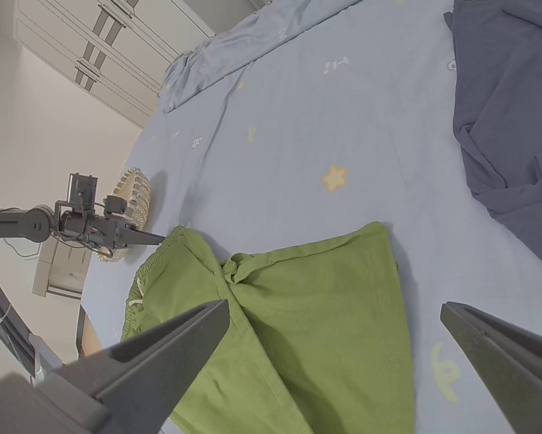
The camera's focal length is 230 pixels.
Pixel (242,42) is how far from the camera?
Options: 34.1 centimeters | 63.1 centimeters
63.1 centimeters
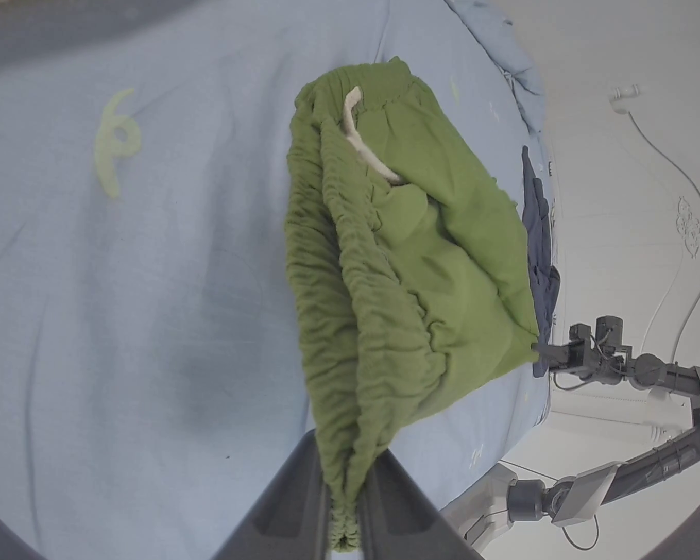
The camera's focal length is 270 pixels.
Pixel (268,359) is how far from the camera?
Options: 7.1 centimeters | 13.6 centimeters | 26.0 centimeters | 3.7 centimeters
13.6 centimeters
